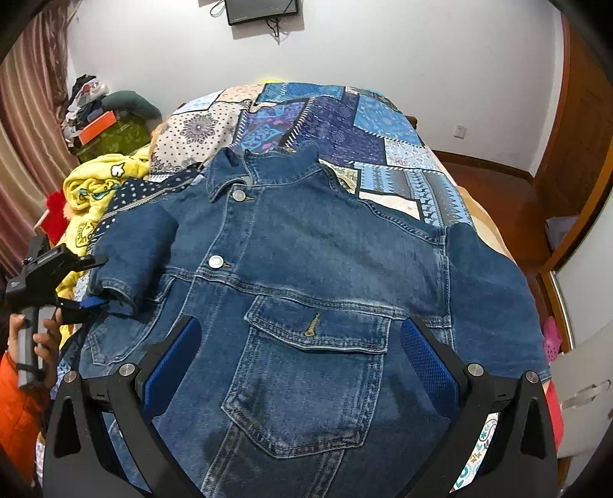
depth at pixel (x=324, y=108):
490 mm
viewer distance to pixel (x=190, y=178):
470 mm
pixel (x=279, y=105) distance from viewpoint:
539 mm
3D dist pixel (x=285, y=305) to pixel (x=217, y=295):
71 mm
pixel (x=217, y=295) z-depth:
232 mm
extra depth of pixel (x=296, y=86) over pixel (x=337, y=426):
474 mm
